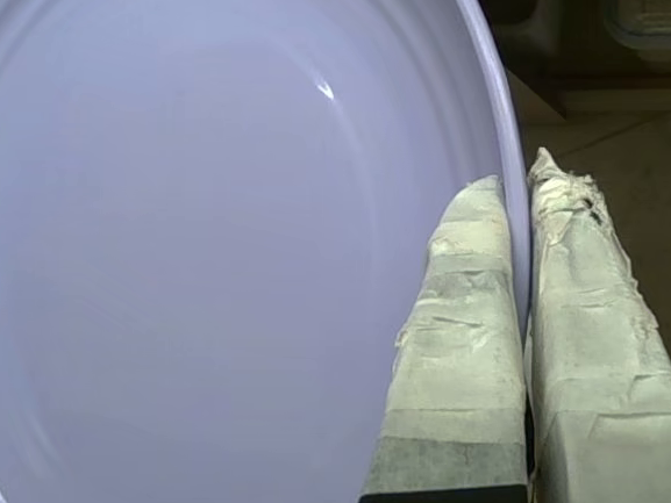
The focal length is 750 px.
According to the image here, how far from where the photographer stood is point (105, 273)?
0.198m

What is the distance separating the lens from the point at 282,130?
0.567 ft

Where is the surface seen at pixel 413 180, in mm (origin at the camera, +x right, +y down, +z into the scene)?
(16, -14, 153)

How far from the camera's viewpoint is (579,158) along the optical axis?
99.3 cm

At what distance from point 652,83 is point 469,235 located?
33.27 inches

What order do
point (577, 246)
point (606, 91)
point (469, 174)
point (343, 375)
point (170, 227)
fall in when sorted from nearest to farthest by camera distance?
point (577, 246) < point (469, 174) < point (343, 375) < point (170, 227) < point (606, 91)

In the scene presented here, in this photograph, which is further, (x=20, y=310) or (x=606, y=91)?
(x=606, y=91)

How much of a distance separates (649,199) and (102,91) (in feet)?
2.934

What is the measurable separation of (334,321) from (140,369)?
5.5 cm

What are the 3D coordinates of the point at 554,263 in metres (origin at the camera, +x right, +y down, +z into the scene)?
(0.031, 0.002, 0.105)

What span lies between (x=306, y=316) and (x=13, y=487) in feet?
0.300

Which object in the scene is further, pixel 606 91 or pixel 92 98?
pixel 606 91

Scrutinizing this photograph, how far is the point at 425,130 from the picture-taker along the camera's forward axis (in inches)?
5.87

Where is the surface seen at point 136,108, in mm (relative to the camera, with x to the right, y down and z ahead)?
(-48, -35, 194)

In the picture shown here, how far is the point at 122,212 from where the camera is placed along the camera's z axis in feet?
0.643

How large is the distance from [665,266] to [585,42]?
0.314 metres

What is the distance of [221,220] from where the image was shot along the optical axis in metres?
0.182

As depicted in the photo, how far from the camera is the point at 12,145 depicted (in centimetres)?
21.2

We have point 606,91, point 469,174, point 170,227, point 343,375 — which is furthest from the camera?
point 606,91

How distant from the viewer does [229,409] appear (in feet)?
0.587

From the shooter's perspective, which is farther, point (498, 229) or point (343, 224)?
point (343, 224)

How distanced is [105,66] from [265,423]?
3.83 inches

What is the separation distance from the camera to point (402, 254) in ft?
0.511
